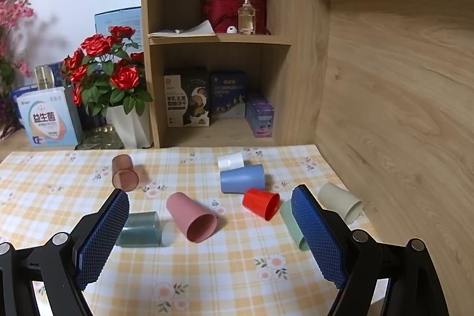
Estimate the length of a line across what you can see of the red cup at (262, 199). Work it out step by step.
Physical size ≈ 5.4 cm
Opposite edges: (254, 213), (267, 191)
Size in pixels = √((267 - 254)² + (213 - 191)²) = 26 px
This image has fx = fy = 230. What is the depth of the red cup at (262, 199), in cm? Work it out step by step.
Depth = focal length · physical size / size in pixels = 230 · 5.4 / 26 = 47.8 cm
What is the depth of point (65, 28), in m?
0.856
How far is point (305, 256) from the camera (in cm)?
36.8
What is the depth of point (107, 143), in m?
0.831
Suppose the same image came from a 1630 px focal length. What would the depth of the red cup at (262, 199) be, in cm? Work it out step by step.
Depth = focal length · physical size / size in pixels = 1630 · 5.4 / 26 = 338.5 cm
